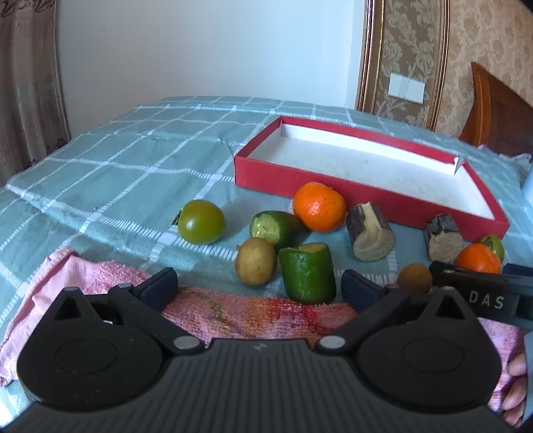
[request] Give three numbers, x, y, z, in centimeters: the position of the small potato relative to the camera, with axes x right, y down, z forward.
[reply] (-0.2, 3.0, 14.4)
